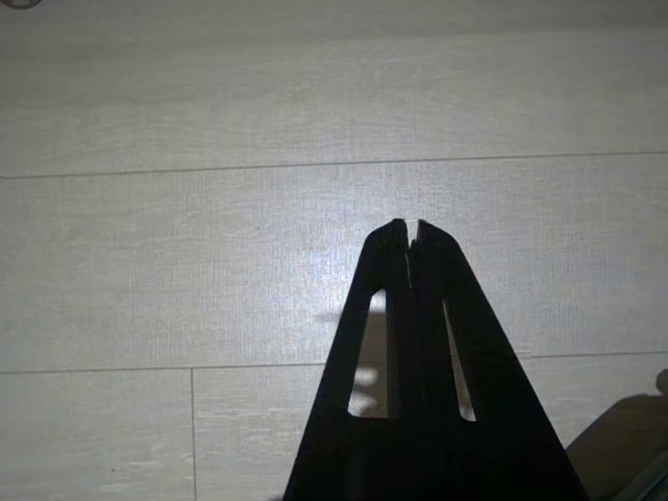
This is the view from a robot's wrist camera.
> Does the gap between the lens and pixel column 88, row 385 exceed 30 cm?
Yes.
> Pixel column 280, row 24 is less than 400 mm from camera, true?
No.
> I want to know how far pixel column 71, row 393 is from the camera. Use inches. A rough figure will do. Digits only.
23
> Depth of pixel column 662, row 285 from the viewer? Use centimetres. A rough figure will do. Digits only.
56
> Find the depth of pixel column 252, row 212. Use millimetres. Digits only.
590
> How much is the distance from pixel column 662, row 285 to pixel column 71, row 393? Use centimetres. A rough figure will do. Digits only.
59
